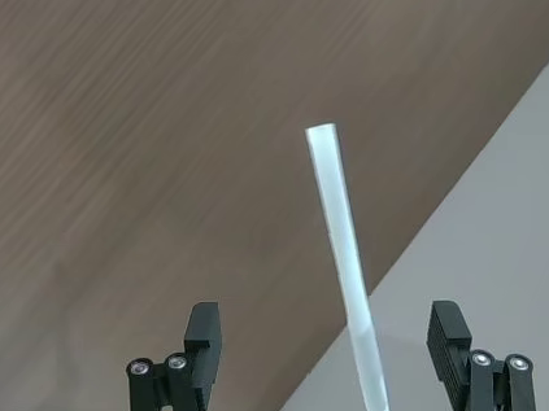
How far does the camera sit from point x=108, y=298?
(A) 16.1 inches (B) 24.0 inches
A
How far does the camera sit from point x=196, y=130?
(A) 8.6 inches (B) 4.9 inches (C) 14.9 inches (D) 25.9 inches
C
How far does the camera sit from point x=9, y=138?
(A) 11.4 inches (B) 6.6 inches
A
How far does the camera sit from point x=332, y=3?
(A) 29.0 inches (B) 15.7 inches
B
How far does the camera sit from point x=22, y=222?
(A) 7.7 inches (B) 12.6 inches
B
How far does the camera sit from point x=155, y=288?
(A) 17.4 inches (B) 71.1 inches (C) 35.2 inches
A
